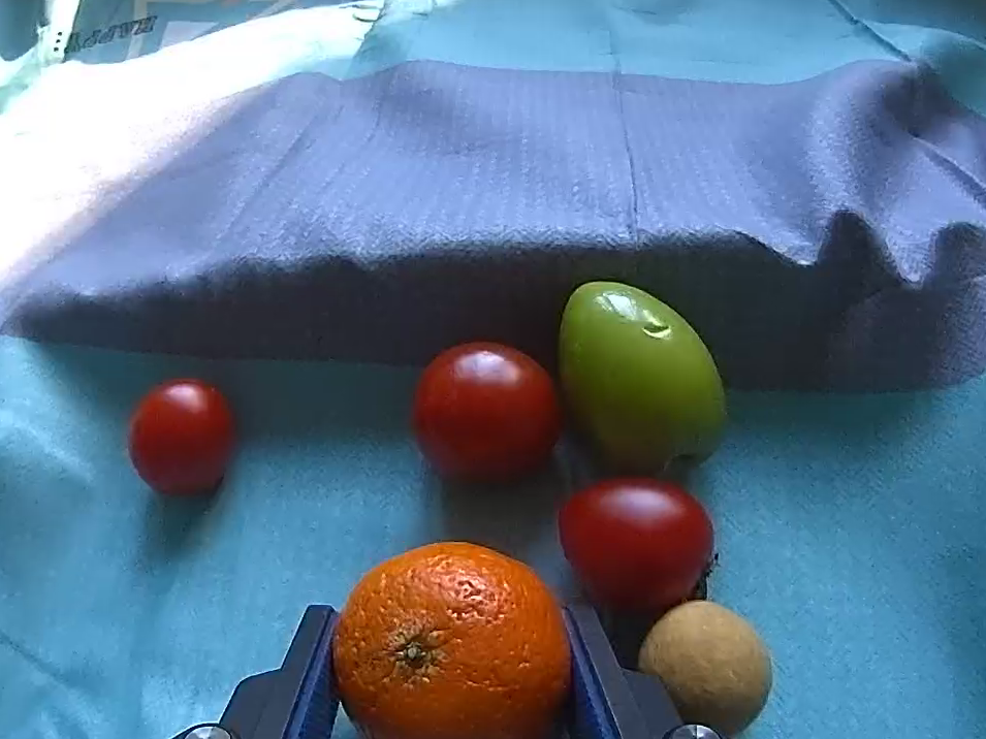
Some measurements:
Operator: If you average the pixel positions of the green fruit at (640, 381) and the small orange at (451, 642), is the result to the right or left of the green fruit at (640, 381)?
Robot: Left
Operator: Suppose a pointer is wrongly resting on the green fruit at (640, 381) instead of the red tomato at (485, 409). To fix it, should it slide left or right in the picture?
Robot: Left
